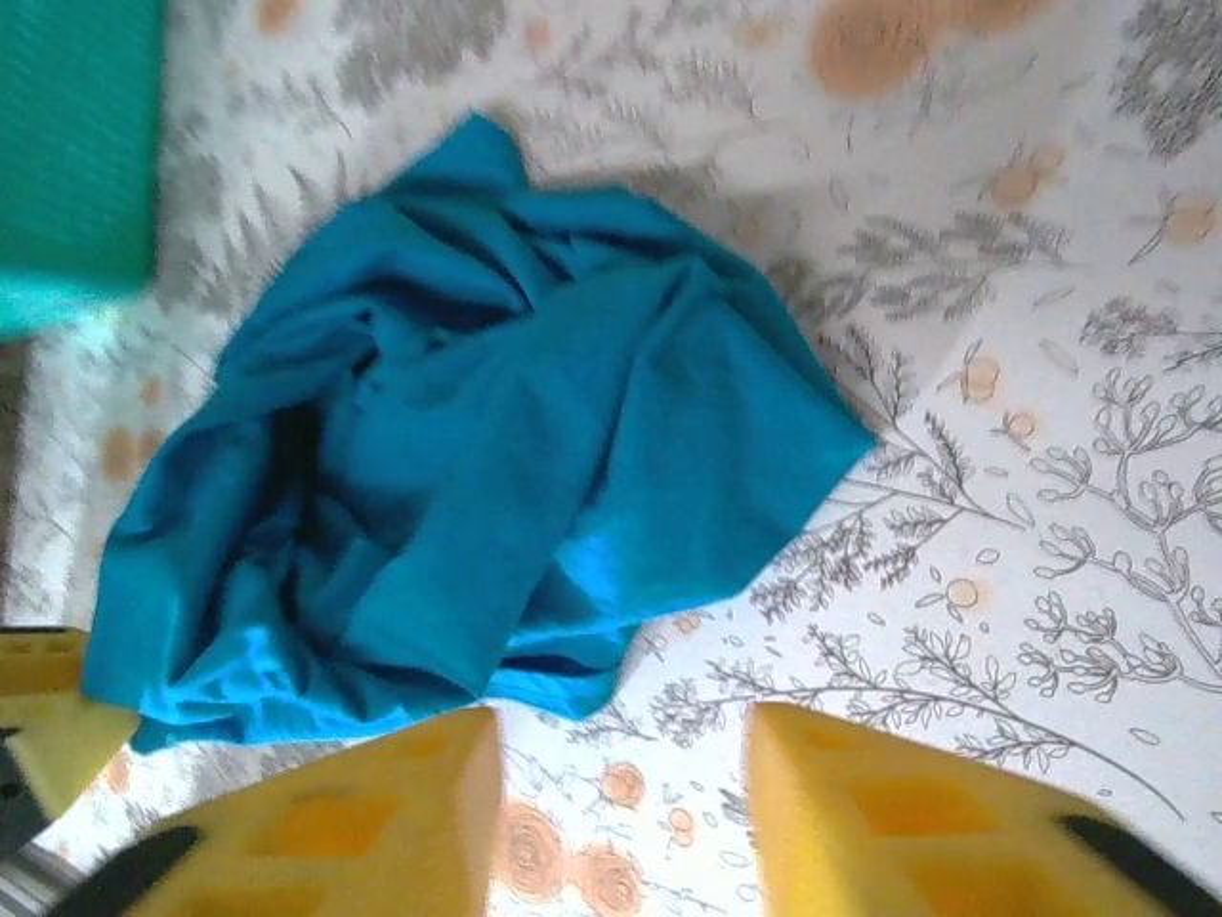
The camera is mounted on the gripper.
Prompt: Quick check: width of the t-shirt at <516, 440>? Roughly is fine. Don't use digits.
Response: two hundred seventy-five millimetres

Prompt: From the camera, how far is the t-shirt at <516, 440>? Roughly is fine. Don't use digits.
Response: two hundred thirty-two millimetres

